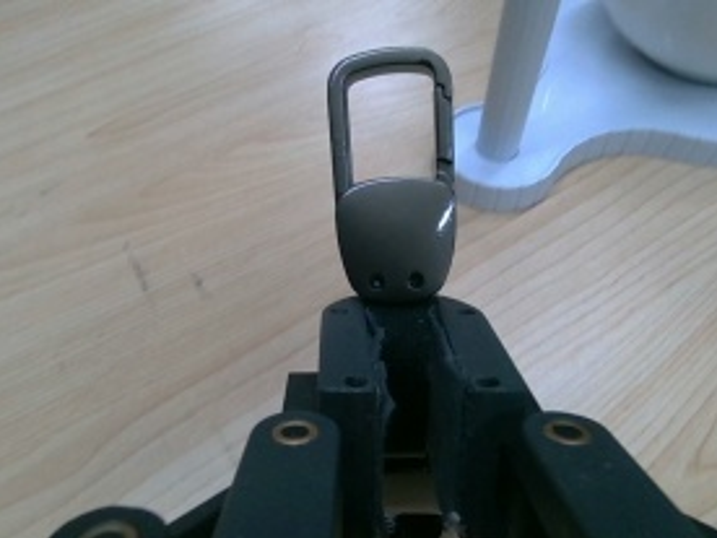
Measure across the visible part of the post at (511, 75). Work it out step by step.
Actual size ≈ 1.9 cm
Edges: (491, 70), (536, 83)
Size in pixels = √((536 - 491)² + (83 - 70)²) = 47 px
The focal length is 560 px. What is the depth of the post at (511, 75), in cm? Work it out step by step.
Distance from the camera = focal length · actual size / size in pixels = 560 · 1.9 / 47 = 22.6 cm
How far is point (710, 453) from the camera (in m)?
0.198
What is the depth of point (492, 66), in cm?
22.5
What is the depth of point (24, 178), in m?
0.276
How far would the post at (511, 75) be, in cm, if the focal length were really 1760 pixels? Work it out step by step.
Distance from the camera = focal length · actual size / size in pixels = 1760 · 1.9 / 47 = 71.1 cm
